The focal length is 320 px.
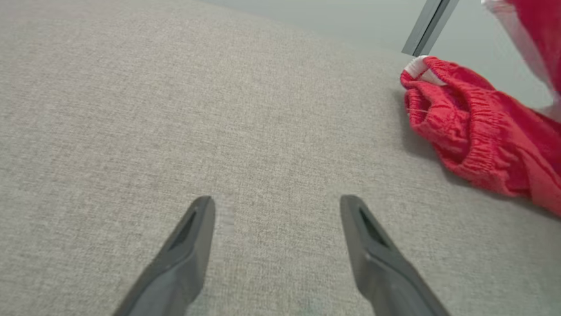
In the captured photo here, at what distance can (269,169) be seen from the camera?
7.45 inches

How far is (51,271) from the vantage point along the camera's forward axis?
0.126 meters

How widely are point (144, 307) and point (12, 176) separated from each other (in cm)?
13.6

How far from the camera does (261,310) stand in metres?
0.133

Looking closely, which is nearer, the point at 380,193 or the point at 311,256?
the point at 311,256

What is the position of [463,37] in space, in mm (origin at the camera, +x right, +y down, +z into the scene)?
(405, -268, 709)

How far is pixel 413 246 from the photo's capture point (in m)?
0.171

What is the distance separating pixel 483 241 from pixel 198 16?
341mm

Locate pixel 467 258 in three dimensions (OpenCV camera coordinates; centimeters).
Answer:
(10.6, 5.7, 17.3)

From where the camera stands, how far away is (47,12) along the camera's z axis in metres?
0.293

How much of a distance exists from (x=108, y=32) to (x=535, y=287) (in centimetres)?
36.0

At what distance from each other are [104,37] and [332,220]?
0.242 metres

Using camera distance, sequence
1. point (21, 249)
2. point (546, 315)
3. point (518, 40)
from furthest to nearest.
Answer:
point (518, 40) → point (546, 315) → point (21, 249)

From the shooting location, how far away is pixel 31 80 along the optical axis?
0.207 m

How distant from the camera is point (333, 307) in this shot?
139 mm

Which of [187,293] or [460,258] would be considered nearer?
[187,293]

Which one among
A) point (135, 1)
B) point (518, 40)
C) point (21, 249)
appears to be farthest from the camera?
point (135, 1)

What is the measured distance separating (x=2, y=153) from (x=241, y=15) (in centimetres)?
31.2

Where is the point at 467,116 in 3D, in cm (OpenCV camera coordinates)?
(12.6, -2.8, 21.3)

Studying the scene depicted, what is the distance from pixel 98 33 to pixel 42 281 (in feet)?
0.728

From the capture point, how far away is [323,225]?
168 millimetres

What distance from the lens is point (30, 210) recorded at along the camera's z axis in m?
0.141
